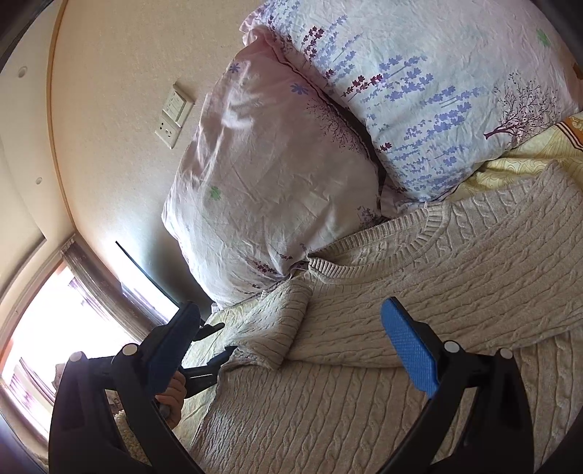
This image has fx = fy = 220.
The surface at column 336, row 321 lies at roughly 9.4 inches from the camera.
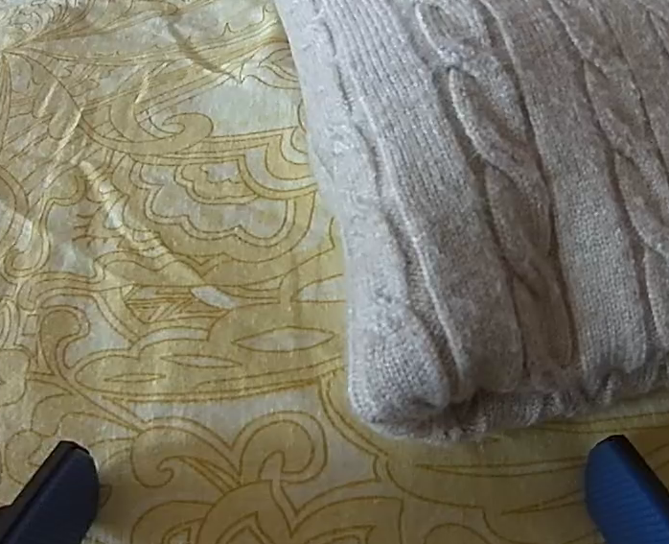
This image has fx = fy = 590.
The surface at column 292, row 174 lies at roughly 6.4 inches from the camera.
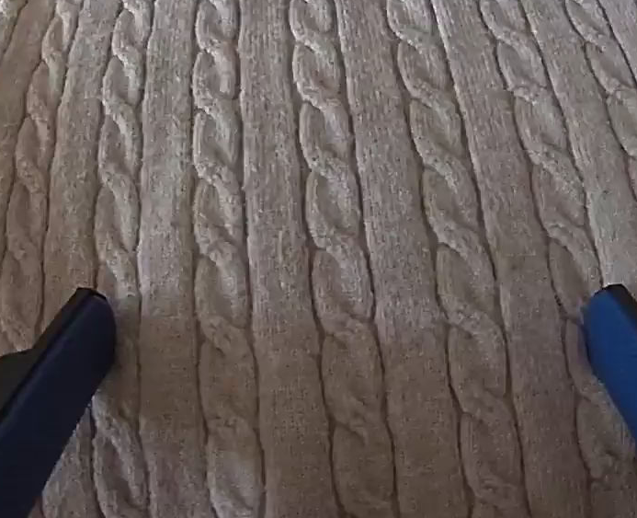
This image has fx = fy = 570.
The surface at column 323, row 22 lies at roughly 5.5 inches from the camera.
